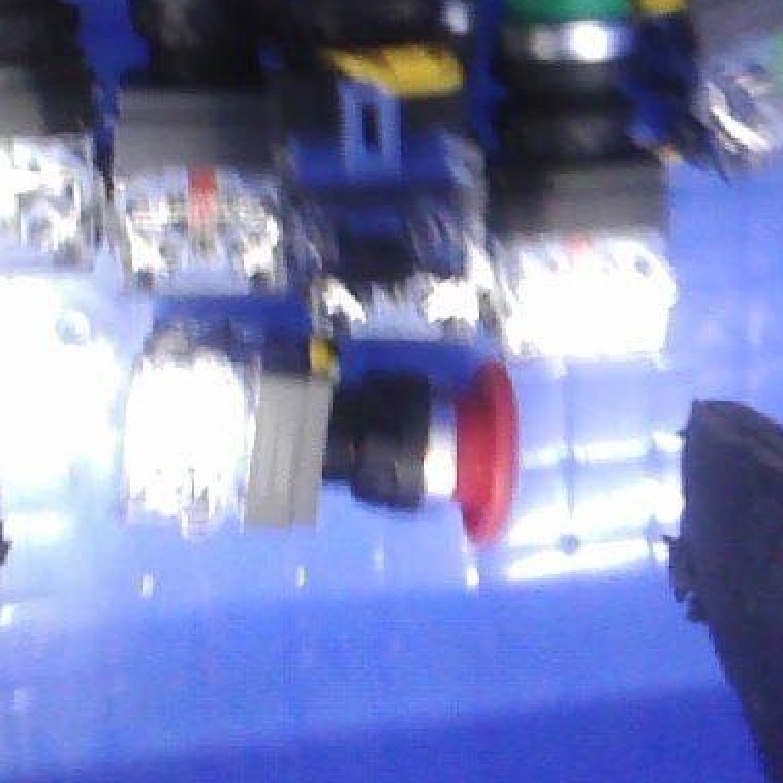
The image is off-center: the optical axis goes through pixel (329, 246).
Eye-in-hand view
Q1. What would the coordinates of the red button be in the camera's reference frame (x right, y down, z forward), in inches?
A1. (1.2, 1.6, 7.8)

